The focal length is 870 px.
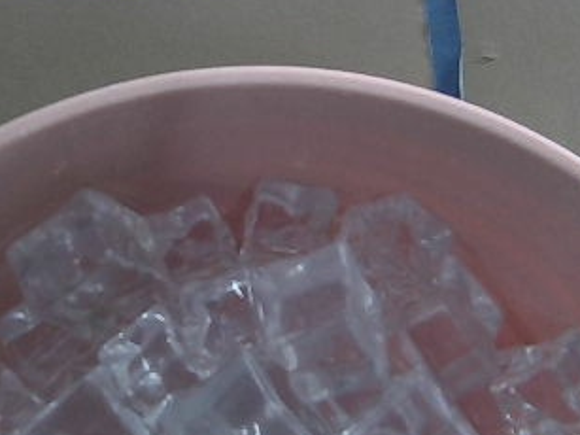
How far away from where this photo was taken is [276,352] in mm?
193

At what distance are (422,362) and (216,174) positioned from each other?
0.062 m

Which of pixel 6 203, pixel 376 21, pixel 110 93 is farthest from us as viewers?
pixel 376 21

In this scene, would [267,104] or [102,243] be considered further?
[102,243]

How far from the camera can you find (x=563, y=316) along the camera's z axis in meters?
0.197

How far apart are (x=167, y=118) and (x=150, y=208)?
0.042m

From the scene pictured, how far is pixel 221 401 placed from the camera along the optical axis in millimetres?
187

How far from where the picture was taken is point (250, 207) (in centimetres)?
20.1

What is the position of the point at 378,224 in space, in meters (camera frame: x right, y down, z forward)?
(0.020, 0.001, 0.196)

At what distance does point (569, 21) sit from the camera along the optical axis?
0.271 m

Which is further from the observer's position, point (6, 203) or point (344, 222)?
point (344, 222)

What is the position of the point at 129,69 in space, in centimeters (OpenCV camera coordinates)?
(-4.8, -4.5, 25.8)

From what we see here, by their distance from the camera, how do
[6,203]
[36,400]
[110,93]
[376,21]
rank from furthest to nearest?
[376,21], [36,400], [6,203], [110,93]

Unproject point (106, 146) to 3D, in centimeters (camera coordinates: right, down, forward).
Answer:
(-3.6, -1.4, 16.7)

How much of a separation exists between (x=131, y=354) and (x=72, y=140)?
54 millimetres

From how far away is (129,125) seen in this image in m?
0.162

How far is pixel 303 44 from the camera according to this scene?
0.863 feet

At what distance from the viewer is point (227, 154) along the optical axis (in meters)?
0.185

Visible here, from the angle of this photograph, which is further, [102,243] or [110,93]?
[102,243]

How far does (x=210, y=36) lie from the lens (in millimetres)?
261

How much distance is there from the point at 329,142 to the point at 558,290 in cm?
6.0

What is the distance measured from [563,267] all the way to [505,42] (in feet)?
0.345
